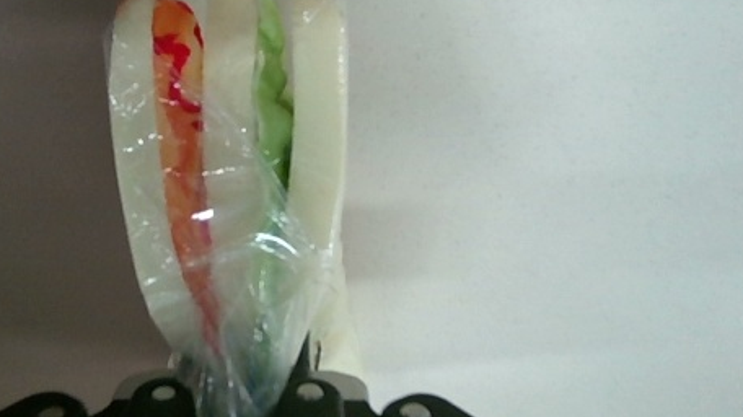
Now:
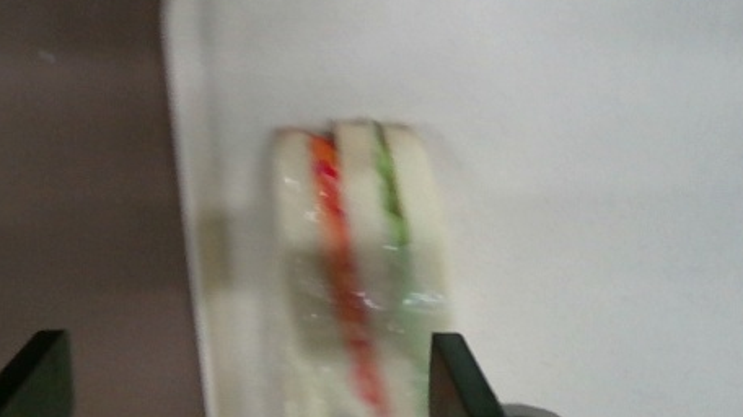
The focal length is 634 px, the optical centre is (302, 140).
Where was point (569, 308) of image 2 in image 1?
[601, 214]
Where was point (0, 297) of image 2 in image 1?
out of view
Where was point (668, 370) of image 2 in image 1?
[715, 284]
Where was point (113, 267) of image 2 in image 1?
[77, 177]
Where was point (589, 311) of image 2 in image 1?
[624, 218]
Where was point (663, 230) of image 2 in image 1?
[715, 119]
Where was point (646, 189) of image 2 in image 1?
[695, 70]
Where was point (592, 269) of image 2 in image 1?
[629, 168]
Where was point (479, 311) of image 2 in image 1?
[497, 220]
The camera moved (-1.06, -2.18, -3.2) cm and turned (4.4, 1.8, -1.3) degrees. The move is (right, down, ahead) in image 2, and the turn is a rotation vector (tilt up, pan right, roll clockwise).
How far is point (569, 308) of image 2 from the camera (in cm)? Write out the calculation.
Match in image 1: (601, 214)
Lens distortion: small
With the camera's turn undone = (601, 214) rotated by (-4.4, -1.8, 1.3) degrees = (578, 269)
Disparity in y = 269 - 308 = -39 px
Pixels from centre = 269 - 140 = 129 px
Depth = (focal length * move down - pixels from centre * move ahead) / disparity = (634 * (-2.18) - 129 * (-3.2)) / (-39) = (-1382.12 - (-412.8)) / (-39) = -969.32 / (-39) = 24.9 cm
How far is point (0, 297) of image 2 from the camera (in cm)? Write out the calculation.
Match in image 1: out of view, so can't triangulate
Depth ≈ 24.4 cm
